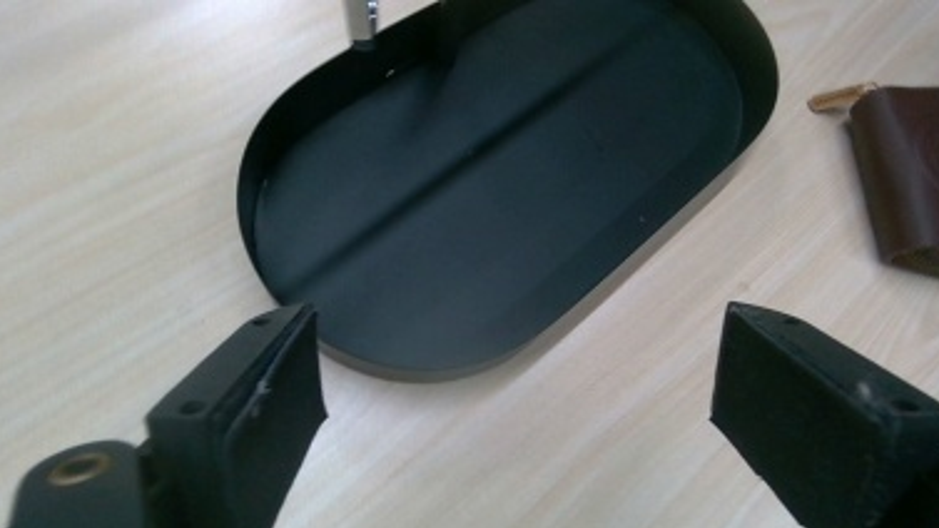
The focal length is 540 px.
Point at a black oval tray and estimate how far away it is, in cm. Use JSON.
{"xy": [315, 163], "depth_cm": 25.3}
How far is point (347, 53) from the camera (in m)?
0.242
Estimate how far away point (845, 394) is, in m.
0.068
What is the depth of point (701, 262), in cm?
26.7
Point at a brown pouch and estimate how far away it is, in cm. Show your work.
Position in the image: (927, 175)
Opposite edges: (900, 88), (900, 267)
Apparent size = 267 - 88 = 179 px
Physical size ≈ 9.8 cm
Distance = focal length * physical size / apparent size = 540 * 9.8 / 179 = 29.6 cm
